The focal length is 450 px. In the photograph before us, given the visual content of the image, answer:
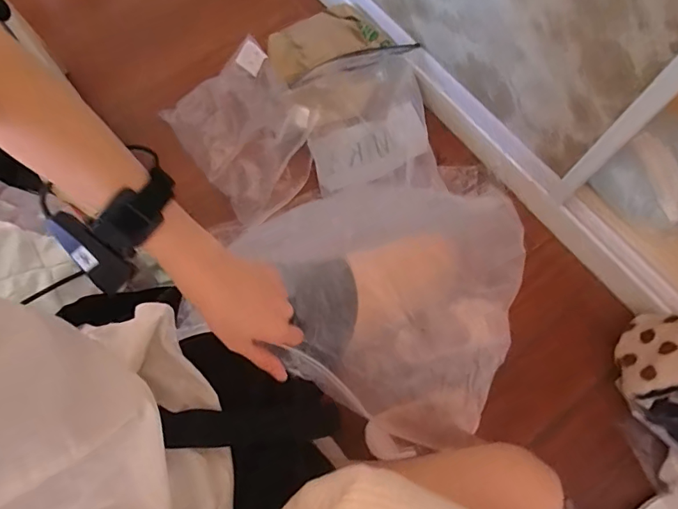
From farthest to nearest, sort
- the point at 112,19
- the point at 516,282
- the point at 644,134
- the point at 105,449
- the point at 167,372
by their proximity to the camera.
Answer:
the point at 112,19, the point at 644,134, the point at 516,282, the point at 167,372, the point at 105,449

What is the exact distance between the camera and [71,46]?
1226 mm

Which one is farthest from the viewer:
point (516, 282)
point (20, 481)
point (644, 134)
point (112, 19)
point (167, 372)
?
point (112, 19)

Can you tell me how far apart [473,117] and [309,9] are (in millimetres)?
607

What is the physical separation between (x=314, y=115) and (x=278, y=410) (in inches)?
27.12

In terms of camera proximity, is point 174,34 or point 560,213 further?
point 174,34

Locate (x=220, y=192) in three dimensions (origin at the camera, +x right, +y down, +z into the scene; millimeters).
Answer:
(-269, -139, 1017)

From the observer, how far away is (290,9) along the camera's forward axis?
128.1 cm

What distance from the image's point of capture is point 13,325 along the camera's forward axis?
0.252m

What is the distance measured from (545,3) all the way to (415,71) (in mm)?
339

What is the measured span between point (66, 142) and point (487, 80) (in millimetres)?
868

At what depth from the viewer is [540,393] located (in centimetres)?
93.1

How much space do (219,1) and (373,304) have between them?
119.2 cm

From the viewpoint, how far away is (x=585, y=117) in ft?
2.636

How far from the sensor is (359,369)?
0.494 meters

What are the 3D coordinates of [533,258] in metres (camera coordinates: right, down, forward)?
(0.444, 0.010, 1.028)

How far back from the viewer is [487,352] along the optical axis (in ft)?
1.733

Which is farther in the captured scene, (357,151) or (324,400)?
(357,151)

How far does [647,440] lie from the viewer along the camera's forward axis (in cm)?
91.2

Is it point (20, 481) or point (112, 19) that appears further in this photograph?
point (112, 19)

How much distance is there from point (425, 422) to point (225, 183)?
698 millimetres

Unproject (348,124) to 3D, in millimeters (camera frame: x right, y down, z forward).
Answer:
(22, -293, 1013)

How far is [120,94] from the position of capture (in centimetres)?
118.4
